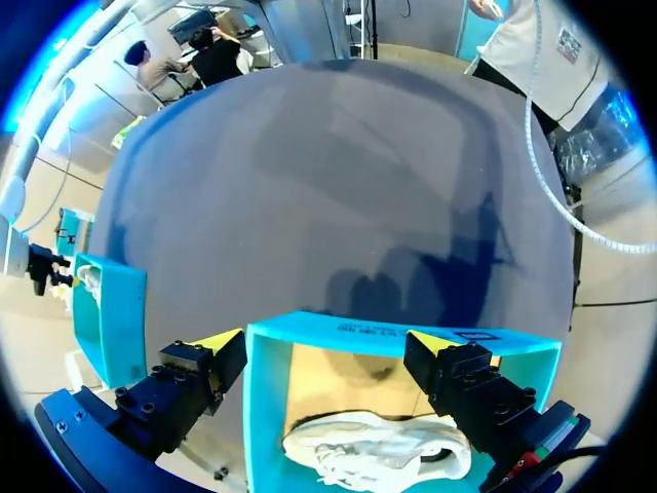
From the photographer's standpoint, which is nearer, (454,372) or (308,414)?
(454,372)

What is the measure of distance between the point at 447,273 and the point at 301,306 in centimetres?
23.2

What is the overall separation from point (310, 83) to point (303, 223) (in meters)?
0.375

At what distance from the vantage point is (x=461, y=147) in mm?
328

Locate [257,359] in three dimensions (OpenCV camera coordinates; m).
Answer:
(-0.072, 0.112, 0.197)

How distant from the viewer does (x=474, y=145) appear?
324 mm

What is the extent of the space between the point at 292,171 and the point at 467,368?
0.385 metres

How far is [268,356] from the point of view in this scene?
224 millimetres

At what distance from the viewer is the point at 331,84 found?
16.00 inches

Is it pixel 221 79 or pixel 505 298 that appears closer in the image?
pixel 505 298

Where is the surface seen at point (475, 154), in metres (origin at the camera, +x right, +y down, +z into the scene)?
(0.292, -0.190, 0.320)

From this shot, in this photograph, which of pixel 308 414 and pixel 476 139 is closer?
pixel 308 414

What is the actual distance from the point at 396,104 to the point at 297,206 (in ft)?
1.018

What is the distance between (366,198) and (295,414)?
383 millimetres

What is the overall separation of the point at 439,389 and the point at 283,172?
0.392m

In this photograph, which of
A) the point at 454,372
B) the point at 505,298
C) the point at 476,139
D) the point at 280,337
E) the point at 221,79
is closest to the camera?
the point at 454,372

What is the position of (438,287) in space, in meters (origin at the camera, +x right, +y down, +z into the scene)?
(0.171, 0.054, 0.296)

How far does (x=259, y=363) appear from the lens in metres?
0.201

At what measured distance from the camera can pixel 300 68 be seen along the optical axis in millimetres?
441

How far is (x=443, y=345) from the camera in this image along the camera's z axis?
3.25 inches

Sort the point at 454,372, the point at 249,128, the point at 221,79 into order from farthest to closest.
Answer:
the point at 221,79 > the point at 249,128 > the point at 454,372

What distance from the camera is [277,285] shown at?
34.0cm

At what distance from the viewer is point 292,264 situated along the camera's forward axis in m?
0.342
